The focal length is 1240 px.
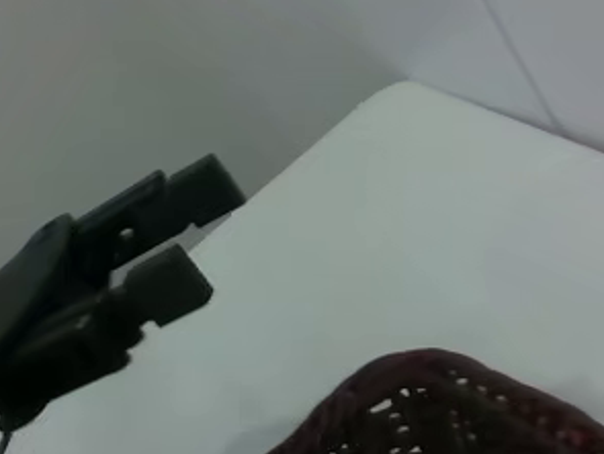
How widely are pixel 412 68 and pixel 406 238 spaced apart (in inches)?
4.84

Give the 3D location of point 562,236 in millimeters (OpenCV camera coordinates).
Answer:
(141, 5, 681)

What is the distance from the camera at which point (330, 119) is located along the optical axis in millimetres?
1007

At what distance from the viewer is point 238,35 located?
1012 mm

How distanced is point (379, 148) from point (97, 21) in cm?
37.9

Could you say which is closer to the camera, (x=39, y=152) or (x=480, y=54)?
(x=480, y=54)

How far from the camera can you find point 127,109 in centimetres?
116.1

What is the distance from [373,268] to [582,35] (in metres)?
0.203

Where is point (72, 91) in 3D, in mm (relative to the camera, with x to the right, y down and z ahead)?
(-208, -123, 1121)

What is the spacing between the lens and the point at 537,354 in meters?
0.625

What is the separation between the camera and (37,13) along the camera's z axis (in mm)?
1080

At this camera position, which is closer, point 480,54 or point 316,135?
point 480,54

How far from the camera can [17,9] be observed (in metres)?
1.066

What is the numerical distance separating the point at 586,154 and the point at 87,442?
0.354 metres

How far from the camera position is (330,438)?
0.506 m

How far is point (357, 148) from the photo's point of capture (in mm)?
872

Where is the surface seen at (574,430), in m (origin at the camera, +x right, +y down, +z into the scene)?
(0.096, 0.072, 0.442)

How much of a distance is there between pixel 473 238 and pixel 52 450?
305 mm

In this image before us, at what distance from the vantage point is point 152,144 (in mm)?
1187

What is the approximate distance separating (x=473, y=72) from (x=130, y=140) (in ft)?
1.648

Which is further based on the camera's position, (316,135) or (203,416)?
(316,135)
